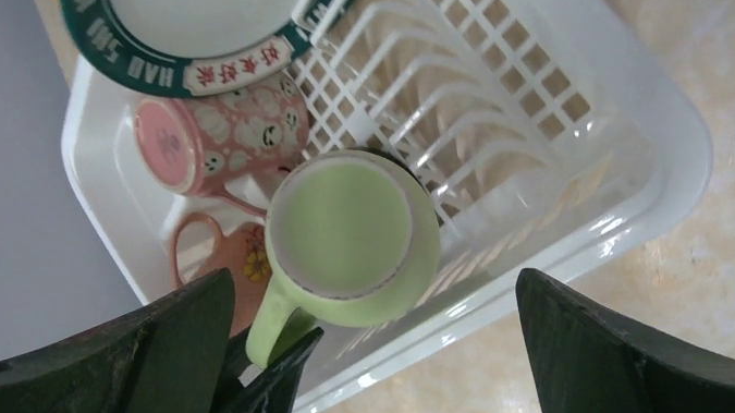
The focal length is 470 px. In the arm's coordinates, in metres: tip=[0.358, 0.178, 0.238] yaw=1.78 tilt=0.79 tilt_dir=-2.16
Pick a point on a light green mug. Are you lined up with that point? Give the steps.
Light green mug: pixel (351, 219)
Where the gripper would land, going straight down: (562, 156)
Error right in the picture ≈ -0.023 m
Error up in the picture ≈ 0.008 m, after correcting for the viewing angle (in raw pixels, the point is below the landing spot)
Picture right, in the arm's axes = (cos(yaw), sin(yaw)) = (cos(1.78), sin(1.78)) = (-0.208, 0.978)
Picture up, in the arm's axes = (-sin(yaw), cos(yaw)) = (-0.978, -0.208)
Move = error right * picture right + error up * picture up = -0.023 * (-0.208, 0.978) + 0.008 * (-0.978, -0.208) = (-0.003, -0.024) m
Goal = tip + move = (0.358, 0.178) + (-0.003, -0.024) = (0.355, 0.154) m
Length of the move = sqrt((-0.003)^2 + (-0.024)^2) = 0.024 m
Lined up (within 0.02 m)? 0.024 >= 0.02, so no
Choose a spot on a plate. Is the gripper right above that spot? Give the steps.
Plate: pixel (190, 21)
Where the gripper would land, going straight down: (562, 156)
Error right in the picture ≈ -0.209 m
Error up in the picture ≈ 0.082 m
Picture right, in the arm's axes = (cos(yaw), sin(yaw)) = (cos(1.78), sin(1.78)) = (-0.208, 0.978)
Picture up, in the arm's axes = (-sin(yaw), cos(yaw)) = (-0.978, -0.208)
Move = error right * picture right + error up * picture up = -0.209 * (-0.208, 0.978) + 0.082 * (-0.978, -0.208) = (-0.037, -0.221) m
Goal = tip + move = (0.358, 0.178) + (-0.037, -0.221) = (0.321, -0.043) m
Length of the move = sqrt((-0.037)^2 + (-0.221)^2) = 0.224 m
Lined up (within 0.02 m)? 0.224 >= 0.02, so no
